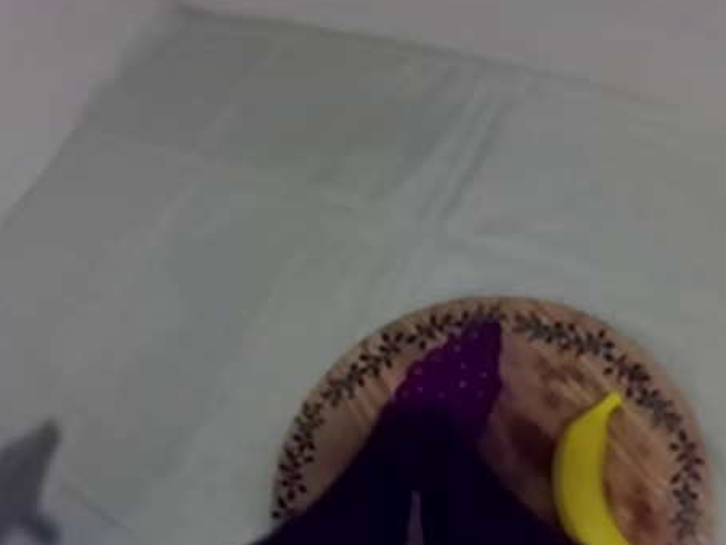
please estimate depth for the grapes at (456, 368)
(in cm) 42.7 cm.
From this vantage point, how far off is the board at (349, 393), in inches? 18.2 in.
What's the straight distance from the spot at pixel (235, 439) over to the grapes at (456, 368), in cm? 18.3 cm.
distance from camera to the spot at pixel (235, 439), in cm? 47.1 cm.
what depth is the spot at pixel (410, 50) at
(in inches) 24.4 in.
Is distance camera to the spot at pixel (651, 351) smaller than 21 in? Yes.
